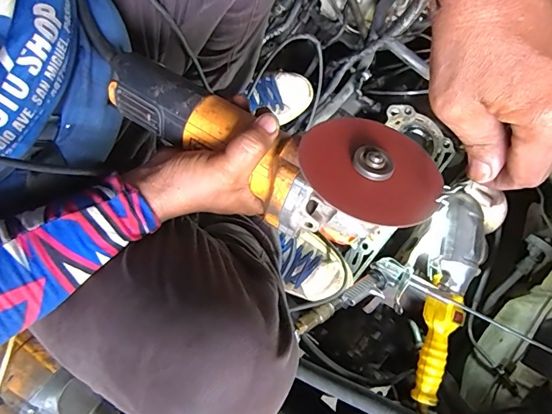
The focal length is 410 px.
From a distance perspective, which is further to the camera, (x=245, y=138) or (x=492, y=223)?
(x=492, y=223)

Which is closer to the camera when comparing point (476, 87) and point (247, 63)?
point (476, 87)

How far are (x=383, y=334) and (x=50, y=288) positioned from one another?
23.42 inches

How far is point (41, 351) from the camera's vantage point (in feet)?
1.189

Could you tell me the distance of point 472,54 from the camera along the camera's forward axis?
20.2 cm

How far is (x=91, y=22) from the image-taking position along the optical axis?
1.219ft

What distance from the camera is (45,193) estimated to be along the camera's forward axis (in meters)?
0.346

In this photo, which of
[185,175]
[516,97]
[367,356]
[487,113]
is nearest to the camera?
[516,97]

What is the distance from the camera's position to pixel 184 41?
462 mm

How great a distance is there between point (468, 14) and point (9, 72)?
283 mm

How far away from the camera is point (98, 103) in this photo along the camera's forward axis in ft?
1.220

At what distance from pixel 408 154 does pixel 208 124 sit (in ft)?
0.517

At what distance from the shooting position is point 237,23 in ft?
1.643

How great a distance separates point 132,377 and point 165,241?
0.106m

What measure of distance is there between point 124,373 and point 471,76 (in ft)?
0.876

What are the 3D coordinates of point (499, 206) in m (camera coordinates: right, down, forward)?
(0.390, -0.002, 0.723)

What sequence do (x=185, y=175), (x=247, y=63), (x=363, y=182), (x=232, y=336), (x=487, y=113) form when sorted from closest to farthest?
1. (x=487, y=113)
2. (x=232, y=336)
3. (x=363, y=182)
4. (x=185, y=175)
5. (x=247, y=63)

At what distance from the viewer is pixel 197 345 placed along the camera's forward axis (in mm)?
255

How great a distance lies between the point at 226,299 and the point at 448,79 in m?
0.188

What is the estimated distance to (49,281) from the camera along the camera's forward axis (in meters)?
0.298

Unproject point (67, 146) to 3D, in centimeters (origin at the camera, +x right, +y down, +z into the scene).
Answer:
(-18.2, -5.3, 36.2)

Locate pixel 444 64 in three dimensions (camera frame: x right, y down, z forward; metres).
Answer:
(0.087, -0.074, 0.214)

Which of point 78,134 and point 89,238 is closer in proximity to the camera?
point 89,238
